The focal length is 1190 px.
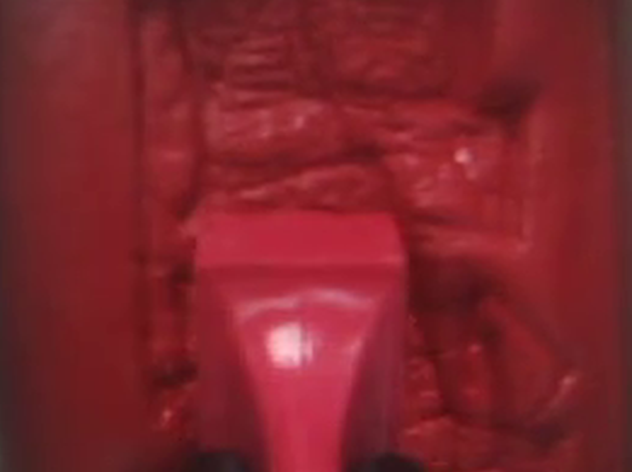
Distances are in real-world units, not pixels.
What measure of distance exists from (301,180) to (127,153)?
2.1 cm

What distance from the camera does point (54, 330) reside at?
140 mm

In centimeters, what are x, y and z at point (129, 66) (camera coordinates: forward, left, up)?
(13.6, 2.1, 1.9)

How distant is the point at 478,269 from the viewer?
0.145 m

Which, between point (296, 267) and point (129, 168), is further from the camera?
point (129, 168)

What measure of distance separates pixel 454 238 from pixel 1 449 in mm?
61

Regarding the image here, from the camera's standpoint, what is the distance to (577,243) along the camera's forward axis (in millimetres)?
148

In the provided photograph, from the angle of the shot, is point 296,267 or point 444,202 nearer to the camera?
point 296,267

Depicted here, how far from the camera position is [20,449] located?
0.143 meters

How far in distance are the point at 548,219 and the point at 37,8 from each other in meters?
0.065

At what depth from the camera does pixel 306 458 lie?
0.103 meters

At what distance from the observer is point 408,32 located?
143mm

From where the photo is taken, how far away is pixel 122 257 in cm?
13.8

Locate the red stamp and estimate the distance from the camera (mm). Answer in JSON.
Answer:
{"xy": [296, 373], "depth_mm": 107}

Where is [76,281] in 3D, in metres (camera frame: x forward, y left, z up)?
(0.139, 0.028, -0.005)

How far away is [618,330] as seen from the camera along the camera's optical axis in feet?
0.500

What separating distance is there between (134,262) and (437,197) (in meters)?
0.037
